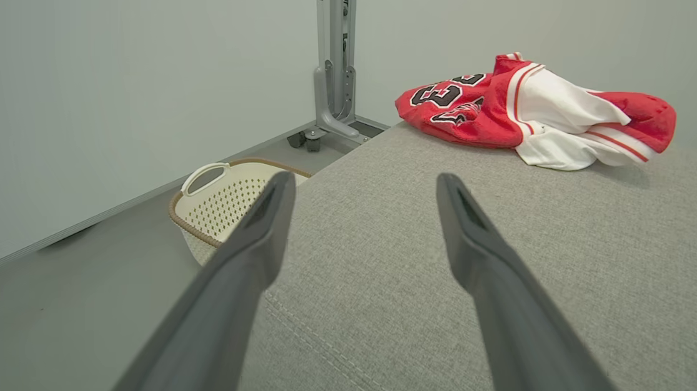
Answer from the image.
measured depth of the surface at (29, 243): 0.633 m.
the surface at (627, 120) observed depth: 0.317 m.
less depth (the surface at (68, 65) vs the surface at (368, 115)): The surface at (68, 65).
